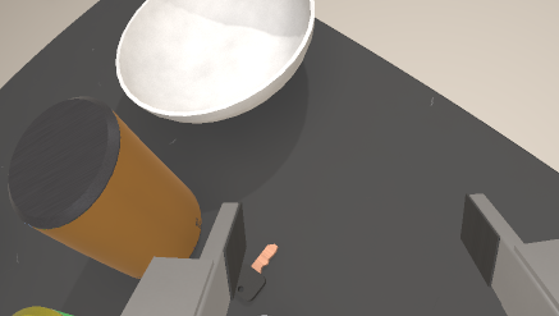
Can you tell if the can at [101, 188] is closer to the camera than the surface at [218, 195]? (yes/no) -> yes
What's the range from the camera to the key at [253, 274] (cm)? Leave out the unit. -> 26.1
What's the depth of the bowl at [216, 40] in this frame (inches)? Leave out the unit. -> 14.1
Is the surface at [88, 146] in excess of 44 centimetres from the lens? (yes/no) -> no
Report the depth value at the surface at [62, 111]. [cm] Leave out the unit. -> 21.2
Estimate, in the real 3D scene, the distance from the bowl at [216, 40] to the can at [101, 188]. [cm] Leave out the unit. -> 20.6
